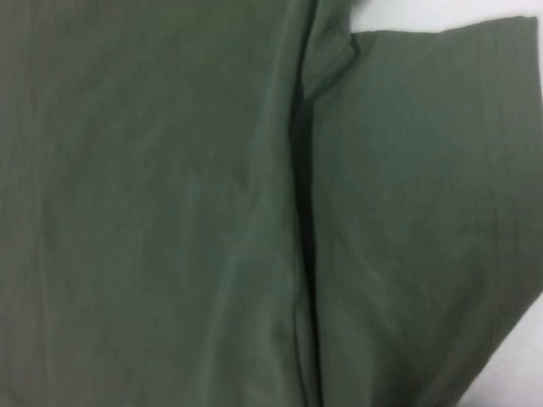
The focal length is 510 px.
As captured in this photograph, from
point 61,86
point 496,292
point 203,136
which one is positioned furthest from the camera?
point 61,86

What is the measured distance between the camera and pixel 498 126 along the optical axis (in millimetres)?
195

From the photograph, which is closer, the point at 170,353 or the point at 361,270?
the point at 361,270

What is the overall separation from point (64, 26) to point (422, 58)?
222mm

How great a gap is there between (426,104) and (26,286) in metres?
0.24

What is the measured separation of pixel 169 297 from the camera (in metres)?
0.25

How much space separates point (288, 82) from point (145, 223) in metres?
0.10

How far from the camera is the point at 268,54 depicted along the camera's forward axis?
0.24 m

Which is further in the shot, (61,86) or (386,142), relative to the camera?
(61,86)

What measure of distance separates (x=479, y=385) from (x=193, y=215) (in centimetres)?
14.3

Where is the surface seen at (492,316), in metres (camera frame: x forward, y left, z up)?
(0.188, -0.078, -0.040)

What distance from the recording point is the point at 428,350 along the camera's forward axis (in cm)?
19.6

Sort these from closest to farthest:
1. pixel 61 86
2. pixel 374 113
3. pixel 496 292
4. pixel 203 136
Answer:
pixel 496 292, pixel 374 113, pixel 203 136, pixel 61 86

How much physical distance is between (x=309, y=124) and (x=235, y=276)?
76 mm

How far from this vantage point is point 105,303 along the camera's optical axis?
271 mm

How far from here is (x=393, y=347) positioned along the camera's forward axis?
7.90 inches

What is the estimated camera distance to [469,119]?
0.656ft

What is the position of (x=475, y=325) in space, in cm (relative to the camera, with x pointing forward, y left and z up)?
(19.0, -7.3, -4.4)

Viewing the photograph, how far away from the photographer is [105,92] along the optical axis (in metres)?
0.29

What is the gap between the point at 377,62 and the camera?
220mm

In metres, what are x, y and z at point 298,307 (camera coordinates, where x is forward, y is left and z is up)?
(0.216, -0.009, -0.043)

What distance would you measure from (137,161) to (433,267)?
0.16m

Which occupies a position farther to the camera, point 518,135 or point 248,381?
point 248,381
